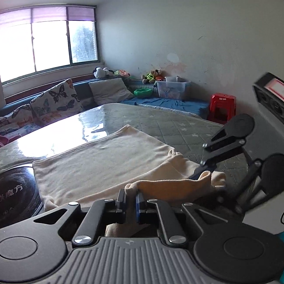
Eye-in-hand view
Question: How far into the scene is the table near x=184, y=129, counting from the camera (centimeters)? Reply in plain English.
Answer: Measured from the camera, the table near x=184, y=129 is 46.4 centimeters away.

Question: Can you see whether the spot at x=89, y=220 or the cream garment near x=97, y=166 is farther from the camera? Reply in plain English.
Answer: Of the spot at x=89, y=220 and the cream garment near x=97, y=166, the more distant from the viewpoint is the cream garment near x=97, y=166.

